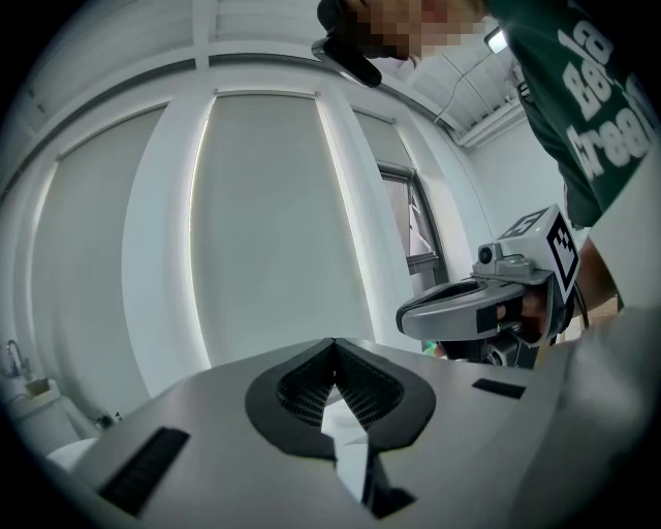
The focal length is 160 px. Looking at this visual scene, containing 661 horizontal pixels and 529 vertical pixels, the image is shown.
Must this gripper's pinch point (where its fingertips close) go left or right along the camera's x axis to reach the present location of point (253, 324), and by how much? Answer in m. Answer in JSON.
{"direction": "left", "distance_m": 0.325}

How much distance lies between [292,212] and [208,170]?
0.485m

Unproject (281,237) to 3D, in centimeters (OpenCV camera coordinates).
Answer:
(-22.4, -11.9, 65.7)

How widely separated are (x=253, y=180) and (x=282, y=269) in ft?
1.493

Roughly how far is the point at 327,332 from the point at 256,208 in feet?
2.102

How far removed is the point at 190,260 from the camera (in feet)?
1.651

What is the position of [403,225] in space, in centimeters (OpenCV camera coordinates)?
(64.5, -35.3, 132.8)

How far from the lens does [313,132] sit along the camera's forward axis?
0.812 m

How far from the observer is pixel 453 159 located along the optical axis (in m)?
1.210

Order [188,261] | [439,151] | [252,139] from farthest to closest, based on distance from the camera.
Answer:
[439,151]
[252,139]
[188,261]

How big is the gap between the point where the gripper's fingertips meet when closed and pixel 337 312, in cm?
60.6

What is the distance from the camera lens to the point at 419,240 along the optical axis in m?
1.285

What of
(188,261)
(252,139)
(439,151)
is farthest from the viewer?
(439,151)

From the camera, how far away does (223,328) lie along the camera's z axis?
1.706ft

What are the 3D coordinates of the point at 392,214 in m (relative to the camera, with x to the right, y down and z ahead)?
(0.269, -0.223, 0.651)

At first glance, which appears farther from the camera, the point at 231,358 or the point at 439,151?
the point at 439,151

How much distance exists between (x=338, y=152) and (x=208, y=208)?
0.745 meters

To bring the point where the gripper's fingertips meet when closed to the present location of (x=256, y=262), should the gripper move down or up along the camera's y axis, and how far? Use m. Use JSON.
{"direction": "up", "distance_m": 0.059}

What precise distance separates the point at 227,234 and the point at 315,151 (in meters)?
0.669

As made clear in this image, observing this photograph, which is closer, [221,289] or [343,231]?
[221,289]

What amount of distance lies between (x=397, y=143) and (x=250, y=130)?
123.6 cm

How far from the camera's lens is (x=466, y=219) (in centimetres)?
99.8

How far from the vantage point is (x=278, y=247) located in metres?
0.647

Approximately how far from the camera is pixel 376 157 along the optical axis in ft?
3.338

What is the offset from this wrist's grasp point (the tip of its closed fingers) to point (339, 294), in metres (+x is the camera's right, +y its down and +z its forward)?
(0.023, 0.089, 0.600)

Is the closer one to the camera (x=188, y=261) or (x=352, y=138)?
(x=188, y=261)

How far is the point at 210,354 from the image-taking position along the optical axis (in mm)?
479
